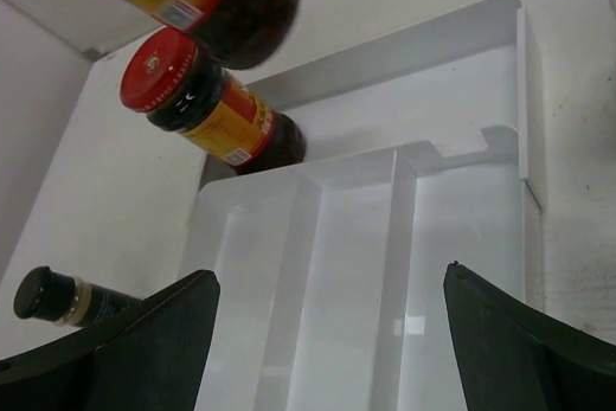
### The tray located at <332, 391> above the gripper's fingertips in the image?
No.

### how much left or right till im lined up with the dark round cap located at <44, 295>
Something like 0.219 m left.

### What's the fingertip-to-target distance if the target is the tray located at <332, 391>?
About 0.168 m.

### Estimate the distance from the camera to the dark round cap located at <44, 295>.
It's roughly 0.343 m from the lens.

